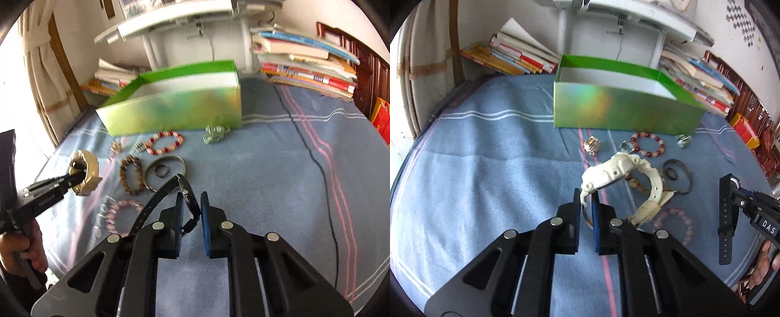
(1) I want to know how far the open green box near (621, 109) is from the camera. Measure in inches.
Solution: 8.2
(2) Looking at this photo, what's the depth of the white watch near (617, 168)? Measure in inches.
Solution: 3.9
(3) I want to know how far the spot at (617, 35) is from the camera. Measure in inches.
Solution: 16.5
(4) The spot at (459, 181) — depth? Measure in inches.
Solution: 5.5
(5) Let me know the depth of the spot at (585, 89). Measure in inches.
Solution: 7.1
(6) How far does the camera sit from the spot at (584, 278)? Measure in inches.
Solution: 3.9
(7) Estimate the distance from the camera to the spot at (589, 228). Measure in inches.
Solution: 5.2
